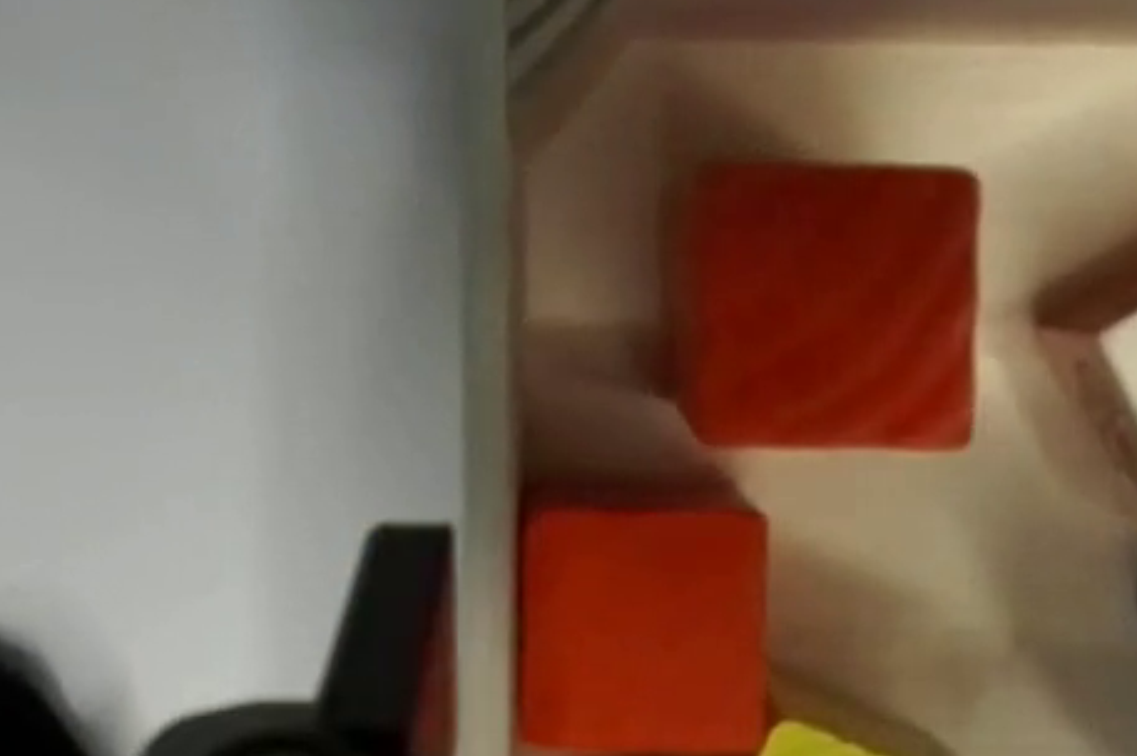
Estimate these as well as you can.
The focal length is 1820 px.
### Determine whether the red block at pixel (827,249) is wider than 0.01 metres. True or false?
True.

